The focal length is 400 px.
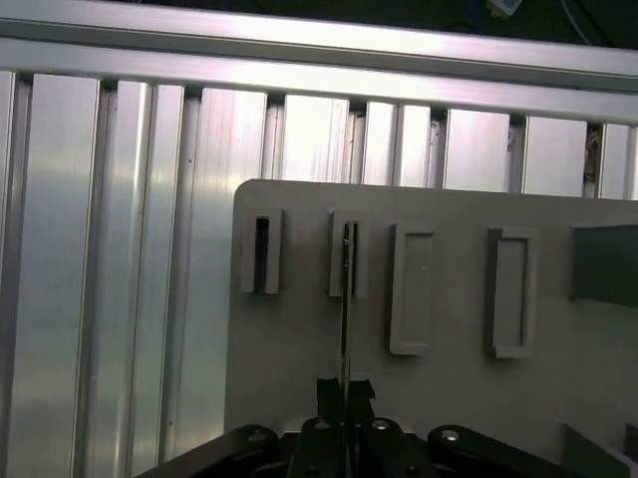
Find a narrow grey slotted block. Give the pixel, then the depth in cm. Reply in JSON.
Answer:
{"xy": [338, 254], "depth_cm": 17.0}

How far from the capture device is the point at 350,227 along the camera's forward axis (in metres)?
0.159

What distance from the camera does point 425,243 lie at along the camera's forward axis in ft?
0.571

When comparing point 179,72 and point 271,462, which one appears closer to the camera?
point 271,462

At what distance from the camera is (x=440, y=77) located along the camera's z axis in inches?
7.55

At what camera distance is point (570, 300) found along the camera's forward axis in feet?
0.608

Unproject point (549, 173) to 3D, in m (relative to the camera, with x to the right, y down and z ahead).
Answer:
(0.114, -0.035, 0.193)

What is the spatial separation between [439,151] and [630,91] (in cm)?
10.3

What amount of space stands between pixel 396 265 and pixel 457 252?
0.032m

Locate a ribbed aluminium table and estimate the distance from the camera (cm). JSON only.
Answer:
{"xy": [101, 250], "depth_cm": 18.7}

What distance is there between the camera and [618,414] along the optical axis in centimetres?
18.6

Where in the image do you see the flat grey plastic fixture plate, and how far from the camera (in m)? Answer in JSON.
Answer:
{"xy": [300, 330], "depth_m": 0.181}

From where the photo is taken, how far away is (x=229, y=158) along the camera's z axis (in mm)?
189

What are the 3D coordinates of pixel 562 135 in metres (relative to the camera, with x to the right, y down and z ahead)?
(0.121, -0.054, 0.193)

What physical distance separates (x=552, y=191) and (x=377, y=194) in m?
0.089

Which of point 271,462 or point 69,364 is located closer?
point 271,462

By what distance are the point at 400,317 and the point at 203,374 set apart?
9.7cm

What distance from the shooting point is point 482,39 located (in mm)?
191

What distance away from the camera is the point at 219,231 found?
18.8 cm
